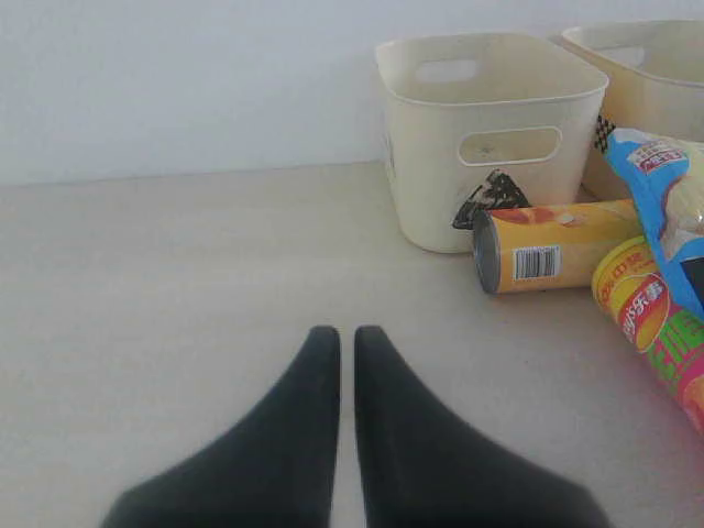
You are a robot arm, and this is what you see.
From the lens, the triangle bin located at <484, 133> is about 0.42m away.
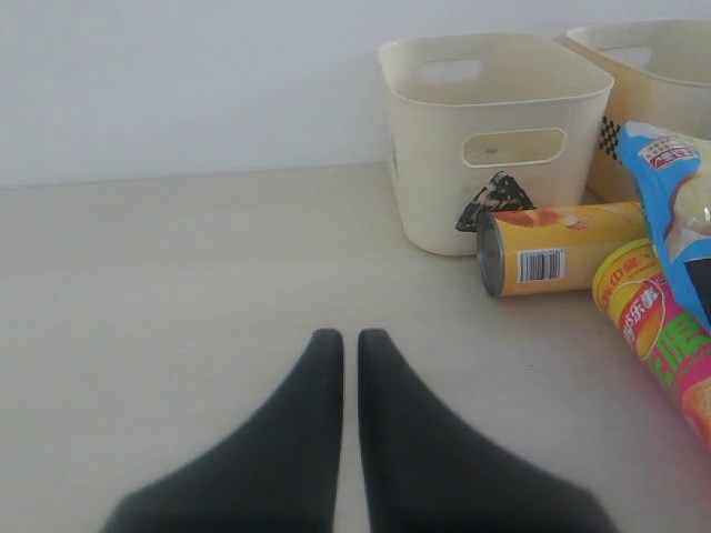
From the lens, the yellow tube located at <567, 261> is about 0.40m away.
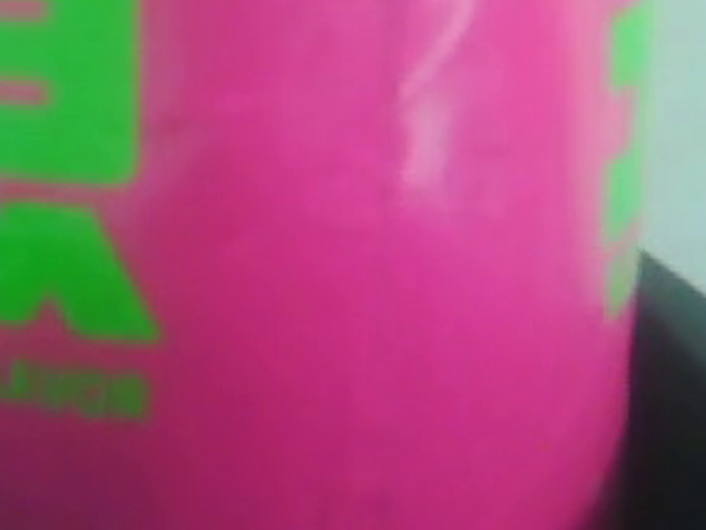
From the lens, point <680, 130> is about 0.22m away.
